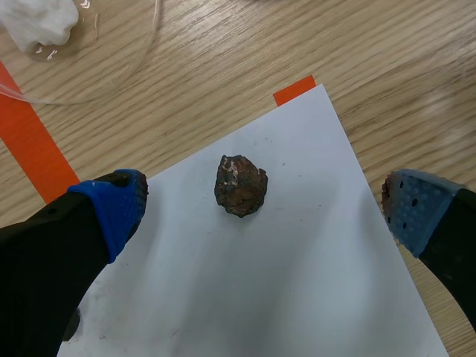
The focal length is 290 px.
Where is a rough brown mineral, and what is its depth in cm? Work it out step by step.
Location: (241, 187)
Edge pixels: (235, 215), (246, 158)
Span in the image = sqrt((246 - 235)^2 + (215 - 158)^2) = 58 px
Physical span ≈ 2.4 cm
Depth = focal length * physical span / span in the image = 290 * 2.4 / 58 = 12.0 cm
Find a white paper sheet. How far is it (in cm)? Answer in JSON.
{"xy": [297, 282], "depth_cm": 14.6}
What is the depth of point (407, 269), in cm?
14.6
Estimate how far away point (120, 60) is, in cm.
12.5
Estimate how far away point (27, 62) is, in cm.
12.3
